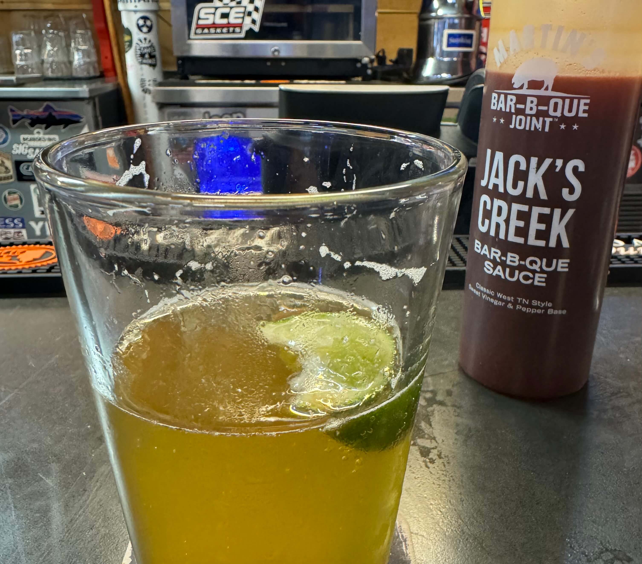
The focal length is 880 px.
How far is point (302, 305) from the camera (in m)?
0.21
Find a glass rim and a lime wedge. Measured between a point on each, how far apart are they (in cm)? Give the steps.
Glass rim: at (242, 201), depth ≈ 18.5 cm
Lime wedge: at (334, 358), depth ≈ 20.2 cm
Offset across the image ≈ 4.0 cm
Depth offset = 20.2 - 18.5 = 1.7 cm
Straight-line distance = √(offset across the image² + depth offset²) = √(4.0² + 1.7²) = 4.3 cm
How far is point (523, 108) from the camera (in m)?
0.23
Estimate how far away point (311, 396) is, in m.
0.20
